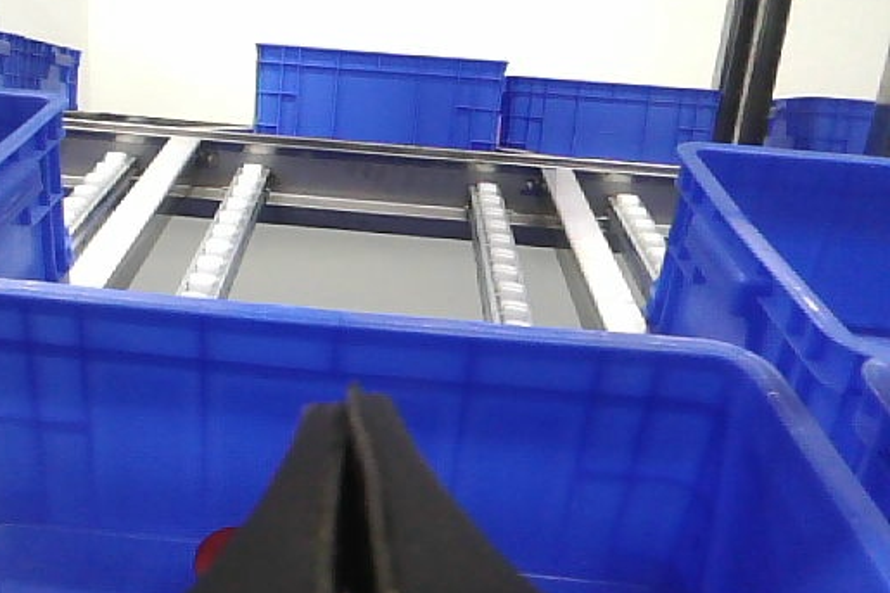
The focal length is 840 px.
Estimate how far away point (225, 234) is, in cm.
88.2
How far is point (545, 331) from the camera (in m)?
0.427
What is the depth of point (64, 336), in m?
0.437
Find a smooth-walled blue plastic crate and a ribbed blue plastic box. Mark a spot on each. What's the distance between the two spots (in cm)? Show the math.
Smooth-walled blue plastic crate: pixel (320, 94), depth ≈ 137.6 cm
Ribbed blue plastic box: pixel (776, 268), depth ≈ 50.8 cm
Gap across the image ≈ 38.5 cm
Depth gap = 137.6 - 50.8 = 86.8 cm
Total distance = √(gap across the image² + depth gap²) = √(38.5² + 86.8²) = 95.0 cm
